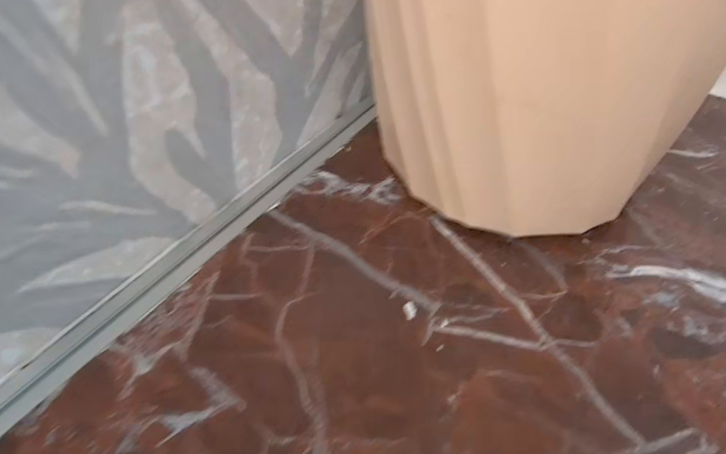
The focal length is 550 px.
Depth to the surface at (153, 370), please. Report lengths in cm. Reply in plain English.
23.0 centimeters from the camera.
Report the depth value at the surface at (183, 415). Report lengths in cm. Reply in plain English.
I'd say 21.6 centimeters.
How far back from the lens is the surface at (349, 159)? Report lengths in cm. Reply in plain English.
That's 33.5 centimeters.
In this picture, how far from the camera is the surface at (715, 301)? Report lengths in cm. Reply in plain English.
That's 26.0 centimeters.
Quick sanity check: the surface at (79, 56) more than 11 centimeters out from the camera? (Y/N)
Y
